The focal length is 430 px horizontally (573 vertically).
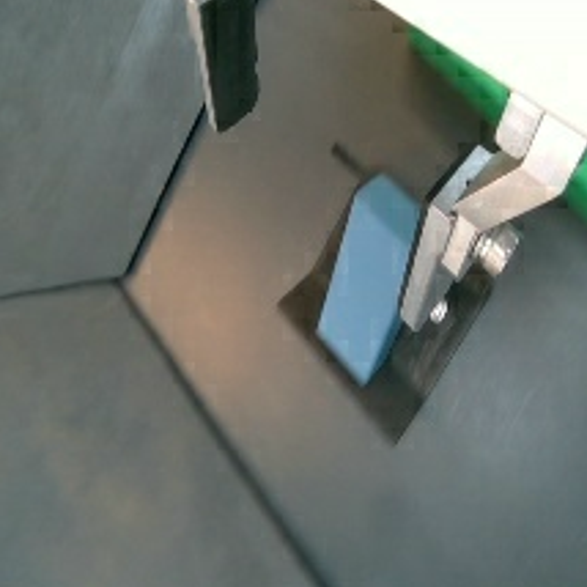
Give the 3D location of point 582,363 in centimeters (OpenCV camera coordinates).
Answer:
(19.3, 3.5, 28.3)

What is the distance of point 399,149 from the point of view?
33.9cm

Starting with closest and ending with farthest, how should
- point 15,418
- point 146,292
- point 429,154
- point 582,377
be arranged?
point 582,377 < point 429,154 < point 15,418 < point 146,292

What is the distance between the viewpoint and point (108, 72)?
1.292 ft

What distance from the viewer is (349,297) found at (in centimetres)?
29.3

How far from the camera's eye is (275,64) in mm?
389

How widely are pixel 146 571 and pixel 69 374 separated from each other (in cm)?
16.2

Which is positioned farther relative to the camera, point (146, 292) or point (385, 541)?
point (146, 292)

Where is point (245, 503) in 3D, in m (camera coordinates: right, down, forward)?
(-0.042, 0.136, 0.375)

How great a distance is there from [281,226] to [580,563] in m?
0.29

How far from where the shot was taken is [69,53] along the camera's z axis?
1.262 feet

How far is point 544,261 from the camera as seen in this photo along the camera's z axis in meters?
0.29

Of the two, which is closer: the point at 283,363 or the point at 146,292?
the point at 283,363

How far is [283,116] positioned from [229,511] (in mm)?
265

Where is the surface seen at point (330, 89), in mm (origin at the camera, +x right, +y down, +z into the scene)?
(32, -133, 365)

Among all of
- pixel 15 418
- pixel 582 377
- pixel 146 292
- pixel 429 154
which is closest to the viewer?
pixel 582 377

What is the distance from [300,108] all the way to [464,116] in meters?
0.14

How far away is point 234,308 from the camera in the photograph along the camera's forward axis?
0.40 meters

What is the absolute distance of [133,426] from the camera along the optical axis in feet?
1.30

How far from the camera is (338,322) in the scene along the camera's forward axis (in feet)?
1.01

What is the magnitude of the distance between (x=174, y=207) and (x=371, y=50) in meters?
0.22

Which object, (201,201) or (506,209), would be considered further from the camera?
(201,201)

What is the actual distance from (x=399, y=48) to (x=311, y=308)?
174mm
